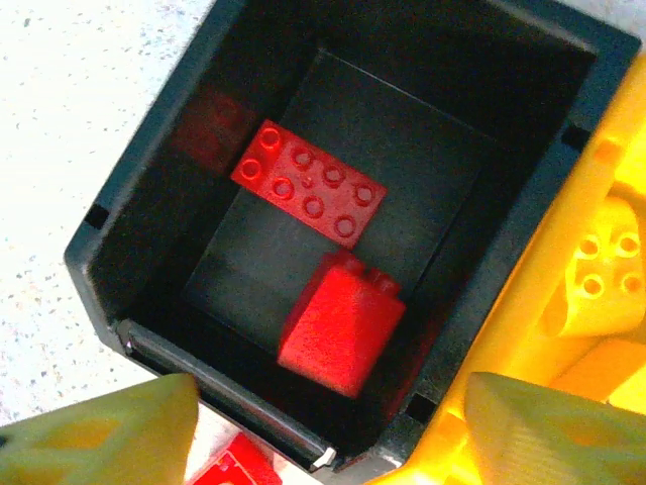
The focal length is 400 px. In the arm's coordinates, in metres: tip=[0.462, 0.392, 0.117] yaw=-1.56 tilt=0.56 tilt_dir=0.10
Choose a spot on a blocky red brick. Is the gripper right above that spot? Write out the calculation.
Blocky red brick: at (342, 325)
Going straight down, the gripper lands at: (338, 352)
Error right in the picture ≈ 0.002 m
Error up in the picture ≈ 0.010 m
Picture right, in the arm's axes = (cos(yaw), sin(yaw)) = (cos(-1.56), sin(-1.56)) = (0.011, -1.000)
Picture up, in the arm's axes = (-sin(yaw), cos(yaw)) = (1.000, 0.011)
Move = error right × picture right + error up × picture up = 0.002 × (0.011, -1.000) + 0.010 × (1.000, 0.011) = (0.010, -0.002) m
New position = tip + move = (0.462, 0.392) + (0.010, -0.002) = (0.472, 0.390) m
Distance to move = √(0.010² + (-0.002)²) = 0.010 m
Lined up (within 0.02 m)? 0.010 < 0.02, so yes
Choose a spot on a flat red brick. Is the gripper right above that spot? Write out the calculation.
Flat red brick: at (308, 197)
Going straight down, the gripper lands at: (338, 352)
Error right in the picture ≈ -0.012 m
Error up in the picture ≈ 0.064 m
Picture right, in the arm's axes = (cos(yaw), sin(yaw)) = (cos(-1.56), sin(-1.56)) = (0.011, -1.000)
Picture up, in the arm's axes = (-sin(yaw), cos(yaw)) = (1.000, 0.011)
Move = error right × picture right + error up × picture up = -0.012 × (0.011, -1.000) + 0.064 × (1.000, 0.011) = (0.064, 0.013) m
New position = tip + move = (0.462, 0.392) + (0.064, 0.013) = (0.526, 0.405) m
Distance to move = √(0.064² + 0.013²) = 0.065 m
Lined up (within 0.02 m)? 0.065 ≥ 0.02, so no
